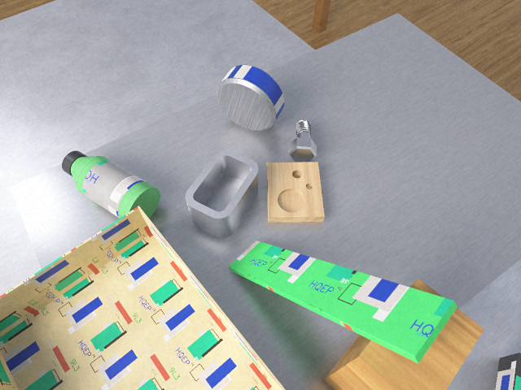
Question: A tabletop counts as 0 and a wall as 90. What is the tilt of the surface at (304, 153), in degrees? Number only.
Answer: 90

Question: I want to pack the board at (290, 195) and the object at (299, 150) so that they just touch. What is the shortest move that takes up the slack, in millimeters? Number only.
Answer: 7

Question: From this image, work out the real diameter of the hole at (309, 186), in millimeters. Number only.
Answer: 8

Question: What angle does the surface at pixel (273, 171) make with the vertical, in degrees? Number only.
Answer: 90

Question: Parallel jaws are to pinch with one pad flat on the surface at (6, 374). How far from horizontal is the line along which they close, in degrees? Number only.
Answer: 1

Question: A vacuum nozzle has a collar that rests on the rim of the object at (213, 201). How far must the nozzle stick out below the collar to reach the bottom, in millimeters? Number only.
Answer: 40

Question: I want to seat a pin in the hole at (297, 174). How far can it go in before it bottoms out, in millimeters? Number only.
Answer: 10

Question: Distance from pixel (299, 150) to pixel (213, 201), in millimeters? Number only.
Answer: 124

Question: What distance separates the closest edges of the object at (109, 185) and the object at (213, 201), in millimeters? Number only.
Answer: 39

